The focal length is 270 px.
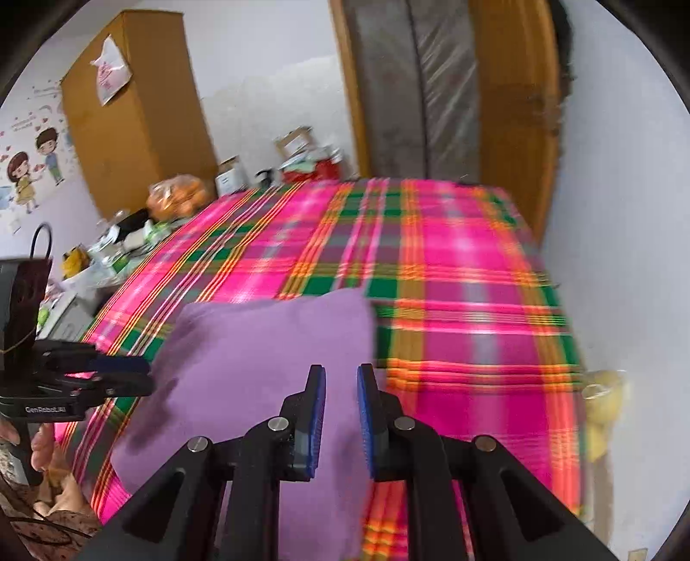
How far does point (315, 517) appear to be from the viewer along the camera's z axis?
4.95 inches

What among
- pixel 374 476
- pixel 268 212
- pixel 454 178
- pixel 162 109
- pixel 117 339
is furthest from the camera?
pixel 454 178

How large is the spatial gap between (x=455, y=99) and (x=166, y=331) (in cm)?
192.2

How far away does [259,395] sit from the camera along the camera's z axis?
0.626ft

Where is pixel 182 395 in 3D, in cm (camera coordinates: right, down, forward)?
(-14.4, 8.3, 19.7)

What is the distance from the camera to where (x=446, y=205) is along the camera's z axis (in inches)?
16.97

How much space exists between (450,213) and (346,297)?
0.28 meters

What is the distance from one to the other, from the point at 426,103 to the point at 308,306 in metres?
1.77

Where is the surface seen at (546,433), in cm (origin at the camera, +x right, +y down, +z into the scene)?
(16.5, 10.6, 14.6)

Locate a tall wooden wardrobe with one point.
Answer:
[138, 130]

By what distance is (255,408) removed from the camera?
183 mm

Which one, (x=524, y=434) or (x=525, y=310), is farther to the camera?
(x=525, y=310)

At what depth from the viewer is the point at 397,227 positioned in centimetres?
39.3

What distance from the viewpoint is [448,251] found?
0.33 m

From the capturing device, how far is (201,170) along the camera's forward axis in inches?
53.50

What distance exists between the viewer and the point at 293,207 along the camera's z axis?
20.08 inches

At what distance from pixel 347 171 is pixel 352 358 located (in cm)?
155.6

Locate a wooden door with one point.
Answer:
(513, 99)

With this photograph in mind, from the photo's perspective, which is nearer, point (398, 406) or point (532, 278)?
point (398, 406)
